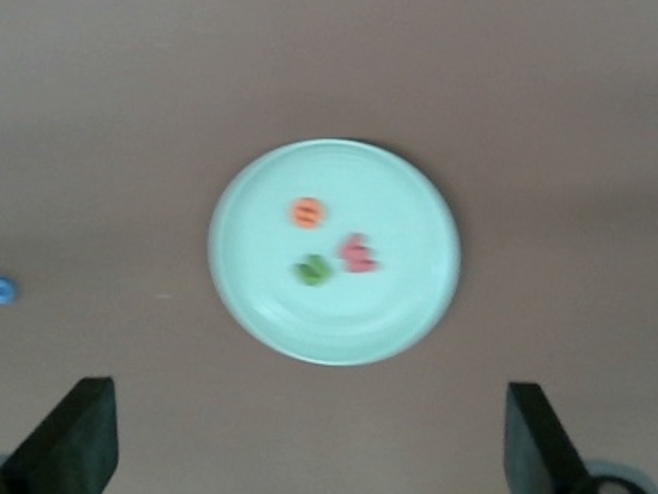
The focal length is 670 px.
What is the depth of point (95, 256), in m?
0.592
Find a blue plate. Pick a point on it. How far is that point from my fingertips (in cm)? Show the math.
Where the fingertips would meet: pixel (317, 397), depth ≈ 16.4 cm
Blue plate: pixel (331, 242), depth ≈ 56.3 cm
Forward = object depth - fingertip depth = 56.3 - 16.4 = 39.9 cm
Right of the fingertips ≈ -1.4 cm
Down from the fingertips ≈ 1.4 cm
Straight-line distance = sqrt(forward^2 + right^2 + down^2) = sqrt(39.9^2 + (-1.4)^2 + 1.4^2) = 39.9 cm
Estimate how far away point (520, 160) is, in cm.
53.6
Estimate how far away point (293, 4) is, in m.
0.521
